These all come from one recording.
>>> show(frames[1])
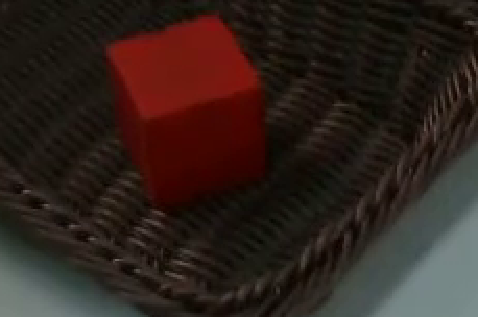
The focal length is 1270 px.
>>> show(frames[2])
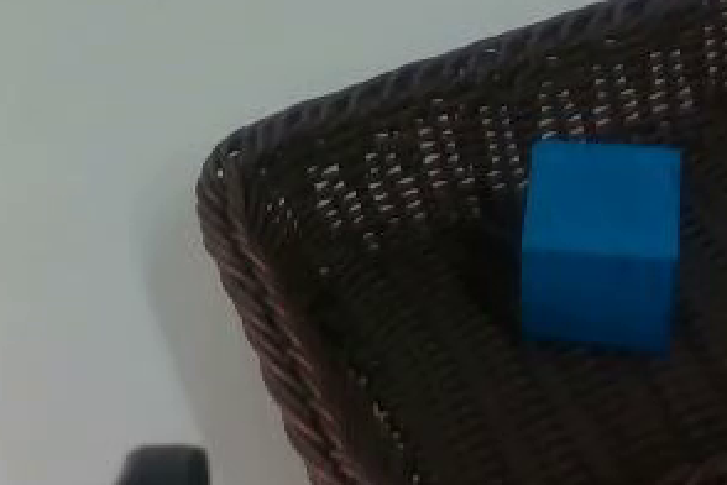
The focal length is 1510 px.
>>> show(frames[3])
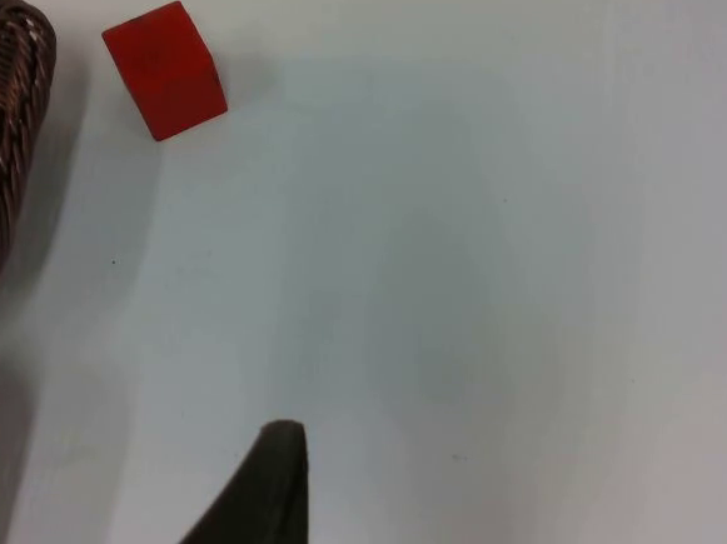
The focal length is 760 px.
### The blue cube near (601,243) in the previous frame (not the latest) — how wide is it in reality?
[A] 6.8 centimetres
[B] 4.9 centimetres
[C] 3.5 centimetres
[B] 4.9 centimetres

